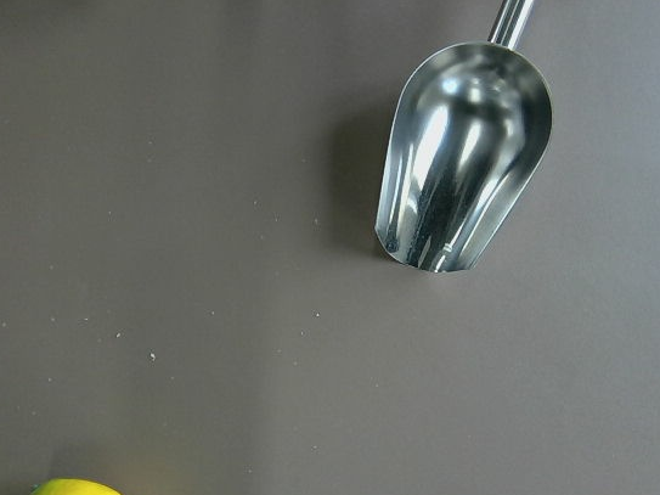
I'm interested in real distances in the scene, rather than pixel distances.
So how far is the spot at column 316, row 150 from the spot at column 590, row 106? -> Approximately 19.6 centimeters.
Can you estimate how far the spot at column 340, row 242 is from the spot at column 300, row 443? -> Approximately 13.7 centimeters.
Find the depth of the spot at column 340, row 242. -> Approximately 38.7 centimeters.
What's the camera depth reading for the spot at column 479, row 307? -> Approximately 38.5 centimeters.
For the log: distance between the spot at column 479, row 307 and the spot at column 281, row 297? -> Approximately 13.6 centimeters.
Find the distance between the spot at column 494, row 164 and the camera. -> Approximately 36.7 centimeters.
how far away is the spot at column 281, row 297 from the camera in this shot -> Approximately 38.5 centimeters.
